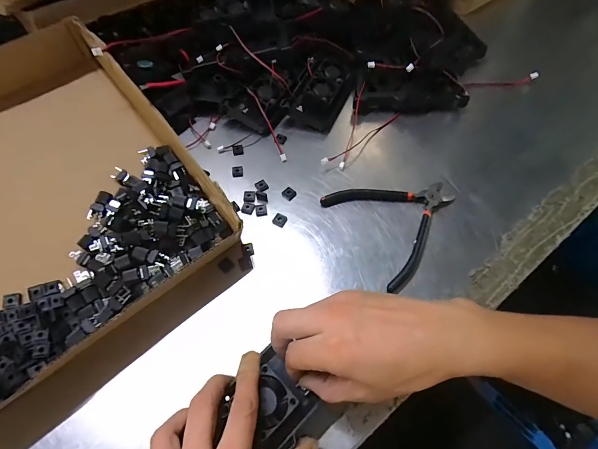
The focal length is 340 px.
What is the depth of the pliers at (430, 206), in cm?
38.2
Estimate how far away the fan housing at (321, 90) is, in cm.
46.9
